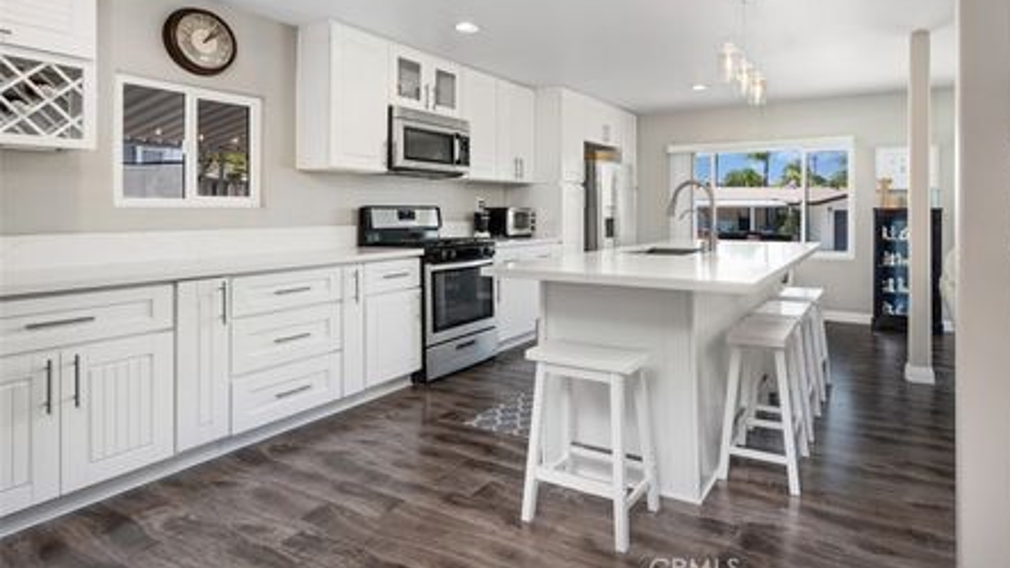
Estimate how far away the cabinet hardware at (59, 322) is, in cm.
201.8
